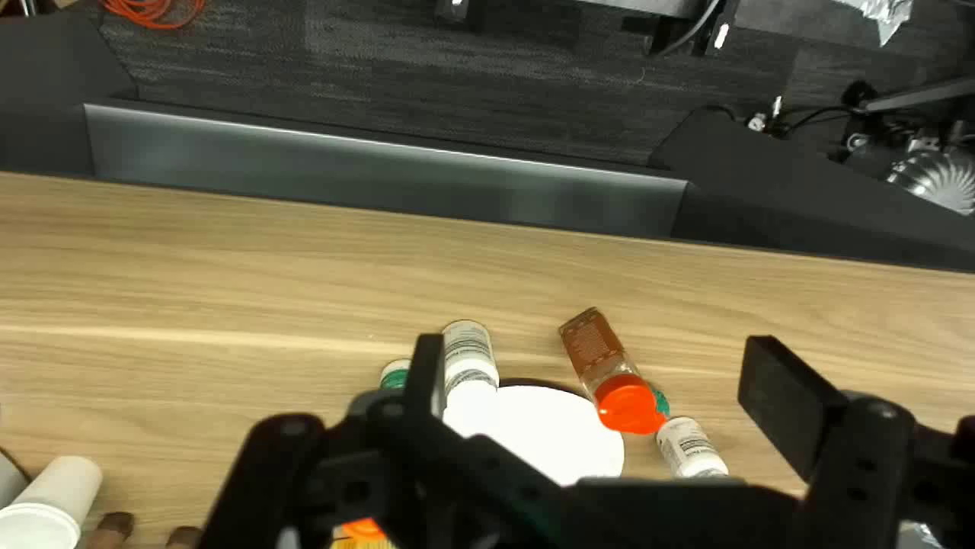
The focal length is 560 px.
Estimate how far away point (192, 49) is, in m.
1.331
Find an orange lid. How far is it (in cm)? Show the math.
Pixel: (624, 395)
Endpoints: (611, 377), (641, 434)
Size in the image = √((641 − 611)² + (434 − 377)²) = 64 px
Physical size ≈ 5.0 cm
Depth = focal length × physical size / size in the image = 560 × 5.0 / 64 = 43.8 cm
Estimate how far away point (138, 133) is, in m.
1.213
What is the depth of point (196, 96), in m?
1.382
